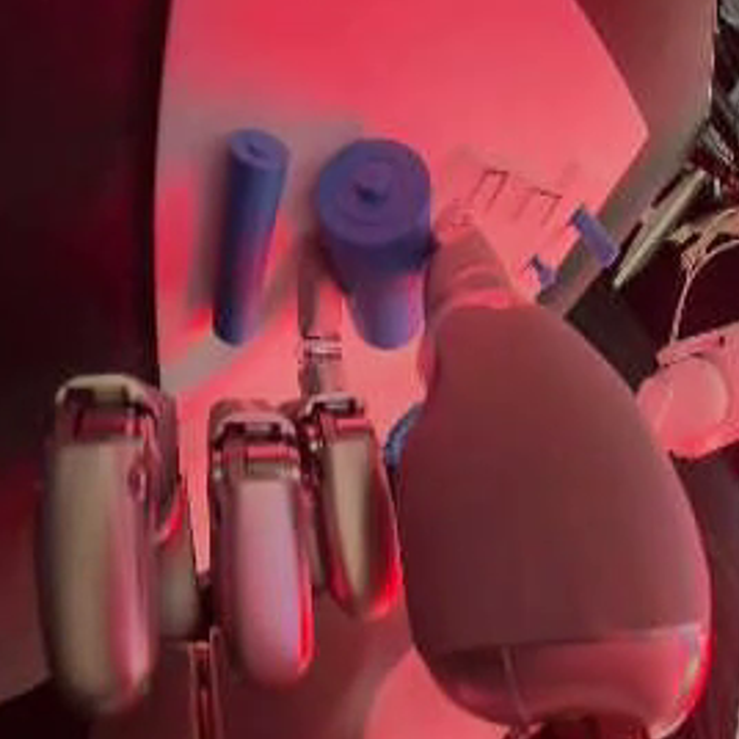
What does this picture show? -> Under strong red light, a robotic hand with metallic fingers reaches toward blue cylinders on a pale surface, with two smaller blue pieces and some cables off to the right.
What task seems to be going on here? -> The robotic hand seems to be handling a thick blue cylinder.
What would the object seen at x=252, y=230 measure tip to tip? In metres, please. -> 0.048
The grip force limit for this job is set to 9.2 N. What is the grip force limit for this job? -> The grip force limit is 9.2 N.
